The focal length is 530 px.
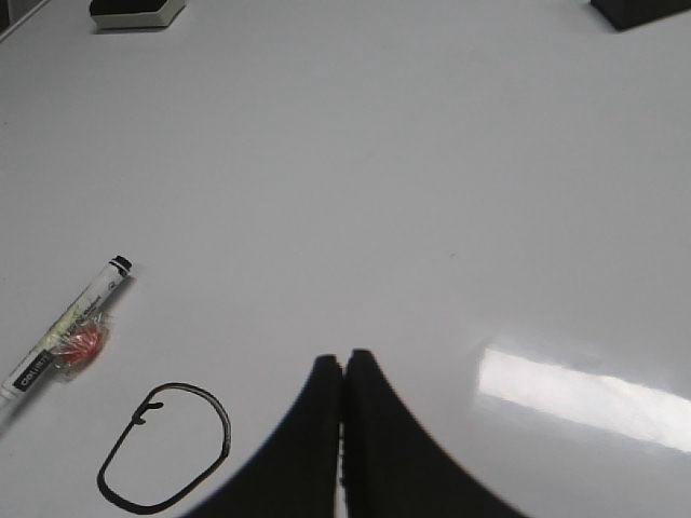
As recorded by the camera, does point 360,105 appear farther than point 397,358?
Yes

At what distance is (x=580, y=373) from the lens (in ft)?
0.964

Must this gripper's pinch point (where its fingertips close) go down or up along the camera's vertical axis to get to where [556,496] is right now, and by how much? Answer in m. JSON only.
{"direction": "down", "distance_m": 0.090}

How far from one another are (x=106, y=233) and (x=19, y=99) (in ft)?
0.958

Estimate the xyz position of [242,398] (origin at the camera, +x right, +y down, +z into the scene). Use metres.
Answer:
(-0.066, 0.093, 0.328)

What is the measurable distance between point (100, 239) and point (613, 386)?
0.390 m

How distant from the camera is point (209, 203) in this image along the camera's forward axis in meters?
0.440

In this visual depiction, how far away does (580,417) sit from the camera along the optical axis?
0.920 ft

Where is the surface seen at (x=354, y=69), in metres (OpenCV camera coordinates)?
(0.005, -0.174, 0.517)

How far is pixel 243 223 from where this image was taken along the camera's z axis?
16.46 inches

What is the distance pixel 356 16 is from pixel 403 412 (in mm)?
564

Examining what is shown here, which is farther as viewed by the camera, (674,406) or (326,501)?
(674,406)

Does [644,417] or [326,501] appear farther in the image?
[644,417]

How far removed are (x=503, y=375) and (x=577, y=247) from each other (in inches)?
3.97

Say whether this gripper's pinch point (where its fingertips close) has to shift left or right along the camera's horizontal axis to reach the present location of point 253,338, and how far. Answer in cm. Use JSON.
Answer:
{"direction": "left", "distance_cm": 6.5}

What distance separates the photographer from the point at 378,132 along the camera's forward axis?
0.452 meters

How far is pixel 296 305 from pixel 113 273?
5.33 inches

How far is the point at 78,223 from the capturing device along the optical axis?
459mm

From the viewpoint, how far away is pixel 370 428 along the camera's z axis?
0.082 meters

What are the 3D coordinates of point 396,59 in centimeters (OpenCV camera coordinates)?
(4.5, -18.2, 51.3)

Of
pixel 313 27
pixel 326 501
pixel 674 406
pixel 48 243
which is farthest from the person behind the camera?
pixel 313 27

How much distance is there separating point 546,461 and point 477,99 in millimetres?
295

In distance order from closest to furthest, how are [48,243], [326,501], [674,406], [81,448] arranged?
1. [326,501]
2. [674,406]
3. [81,448]
4. [48,243]

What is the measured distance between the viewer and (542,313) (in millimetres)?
319

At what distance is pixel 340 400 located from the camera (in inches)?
3.66

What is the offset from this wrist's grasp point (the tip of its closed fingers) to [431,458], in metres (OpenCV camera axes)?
(0.011, -0.002, -0.043)

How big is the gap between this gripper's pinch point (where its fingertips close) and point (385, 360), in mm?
210
